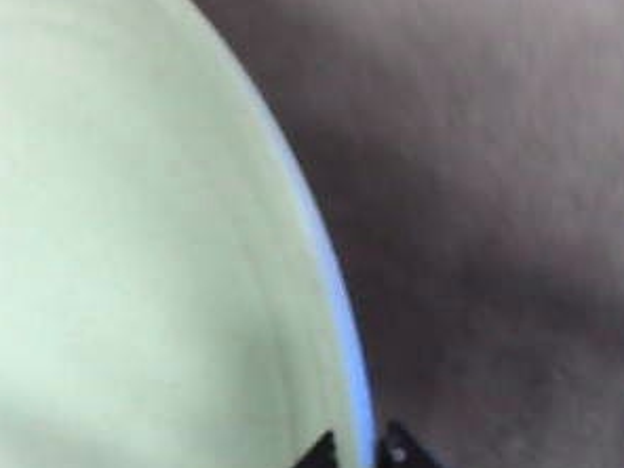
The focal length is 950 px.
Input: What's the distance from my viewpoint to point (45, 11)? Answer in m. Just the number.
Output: 0.164
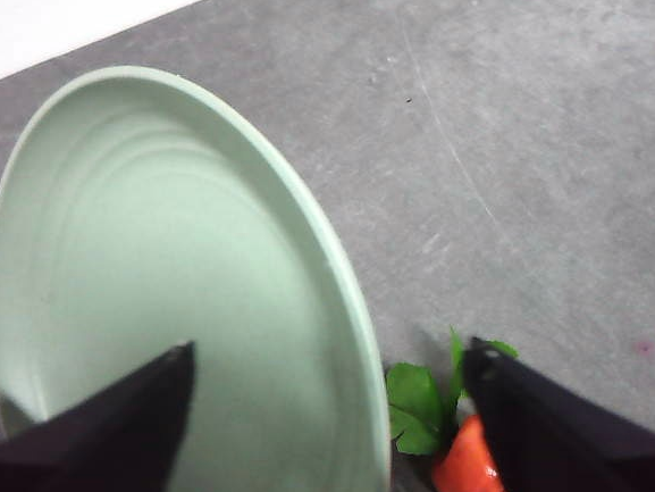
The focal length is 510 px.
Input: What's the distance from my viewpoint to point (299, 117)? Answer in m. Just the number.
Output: 0.424
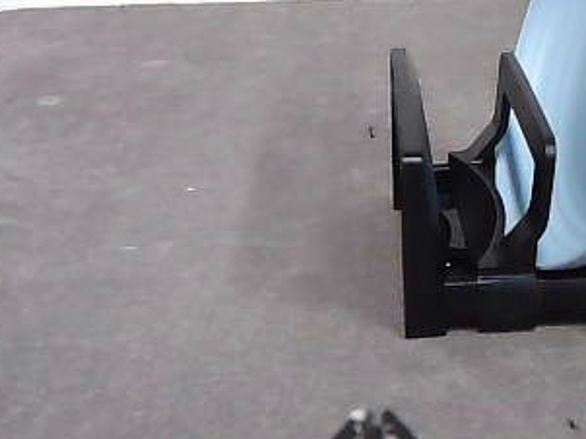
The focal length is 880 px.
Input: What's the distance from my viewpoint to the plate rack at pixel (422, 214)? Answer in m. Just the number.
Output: 0.324
